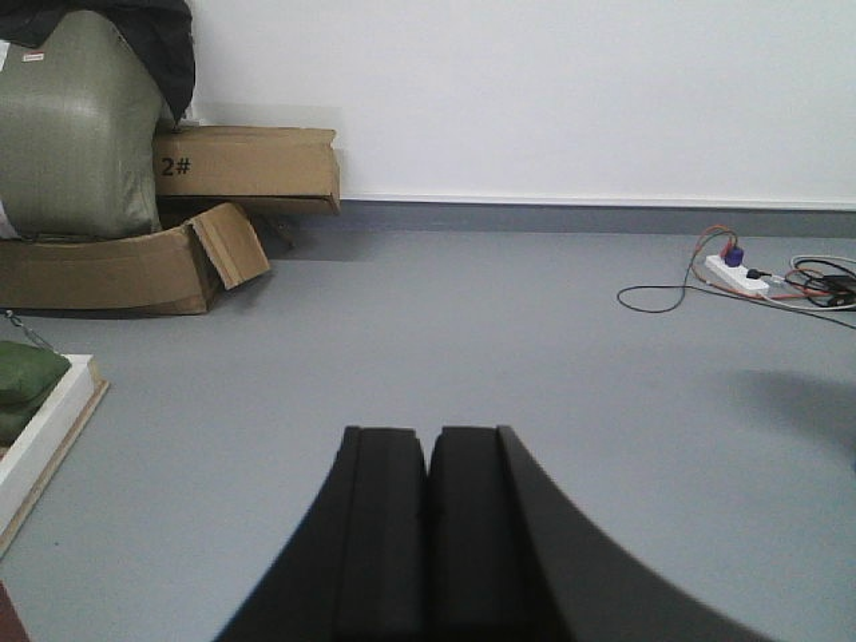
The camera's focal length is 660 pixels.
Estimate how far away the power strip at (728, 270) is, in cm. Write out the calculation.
Actual size: about 21.6 cm
Edge pixels: (707, 256), (762, 293)
Apparent size = sqrt((762 - 707)^2 + (293 - 256)^2) = 66 px
Distance from the camera = focal length * actual size / apparent size = 660 * 21.6 / 66 = 216.0 cm
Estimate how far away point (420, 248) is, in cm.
221.2
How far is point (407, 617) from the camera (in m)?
0.081
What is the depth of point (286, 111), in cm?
211.2
